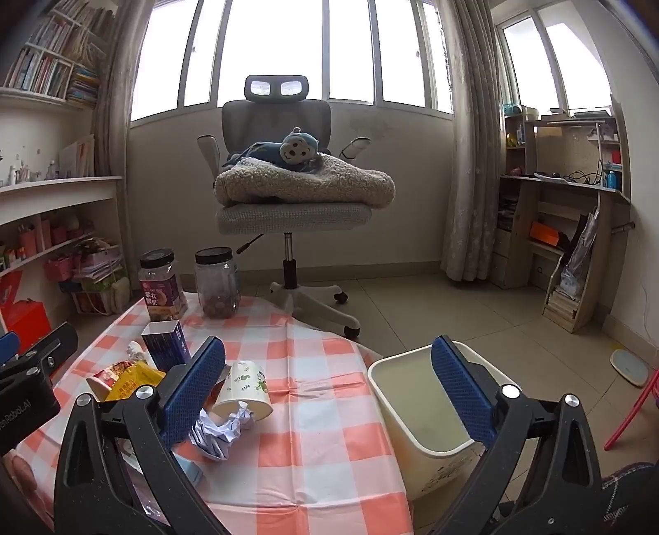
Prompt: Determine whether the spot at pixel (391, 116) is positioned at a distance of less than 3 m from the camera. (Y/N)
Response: Y

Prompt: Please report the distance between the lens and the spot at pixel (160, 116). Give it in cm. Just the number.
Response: 106.2

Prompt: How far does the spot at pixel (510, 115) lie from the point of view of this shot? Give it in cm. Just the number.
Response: 125.3

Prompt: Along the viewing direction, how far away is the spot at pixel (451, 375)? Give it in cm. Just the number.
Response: 8.7

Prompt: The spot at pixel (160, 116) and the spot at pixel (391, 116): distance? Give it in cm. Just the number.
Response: 140.1

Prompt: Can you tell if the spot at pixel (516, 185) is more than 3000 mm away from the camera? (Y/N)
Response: N

